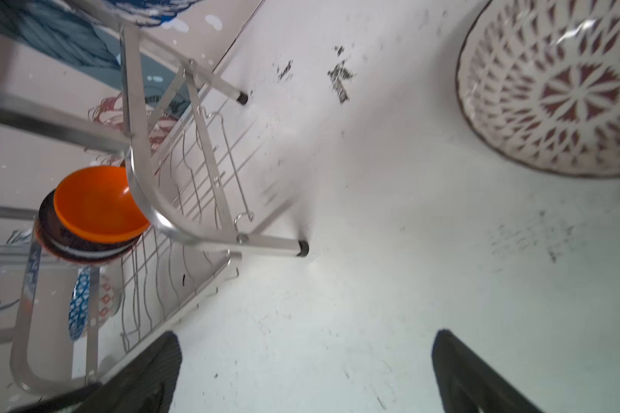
one word, left or right: which side of the red-and-white bowl near x=575, y=87 is the orange bowl near x=98, y=201 on in the picture?
left
Vertical direction only, in the image: which way is the orange bowl near x=98, y=201 from the red-and-white bowl near x=575, y=87, up or down?
down
Against the orange bowl near x=98, y=201, is the red-and-white bowl near x=575, y=87 nearer to or farther from the camera? Reply closer or farther.
closer
